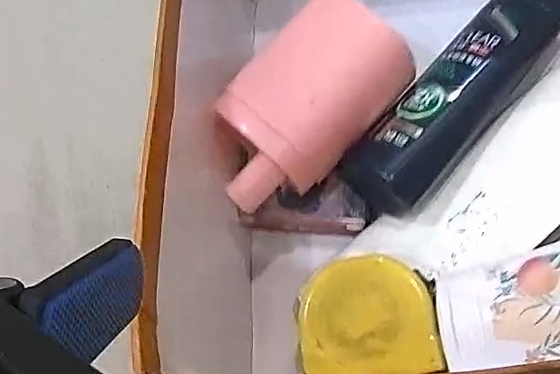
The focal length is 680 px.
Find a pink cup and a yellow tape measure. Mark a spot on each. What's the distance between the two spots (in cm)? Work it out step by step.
Pink cup: at (314, 100), depth ≈ 25.8 cm
Yellow tape measure: at (369, 322), depth ≈ 24.1 cm
Difference in the image plane ≈ 8.4 cm
Depth difference = 25.8 − 24.1 = 1.7 cm
Distance = √(difference in the image plane² + depth difference²) = √(8.4² + 1.7²) = 8.6 cm
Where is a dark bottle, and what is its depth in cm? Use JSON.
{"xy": [468, 95], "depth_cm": 28.2}
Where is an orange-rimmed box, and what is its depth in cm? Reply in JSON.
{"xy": [160, 113], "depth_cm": 22.3}
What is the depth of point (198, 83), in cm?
26.2
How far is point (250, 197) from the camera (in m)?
0.254
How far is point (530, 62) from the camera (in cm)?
30.0
